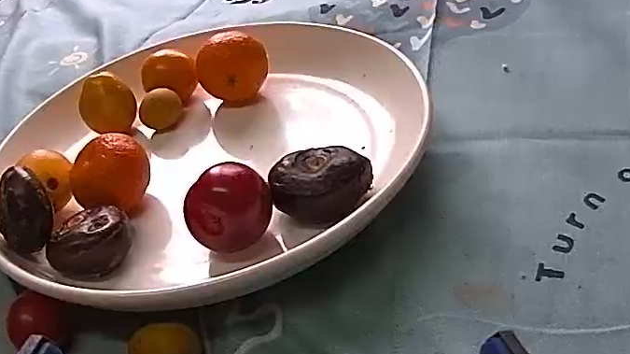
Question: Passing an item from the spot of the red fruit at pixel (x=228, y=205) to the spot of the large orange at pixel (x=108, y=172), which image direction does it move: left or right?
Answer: left

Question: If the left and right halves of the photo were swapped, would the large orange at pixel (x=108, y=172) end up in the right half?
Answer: yes

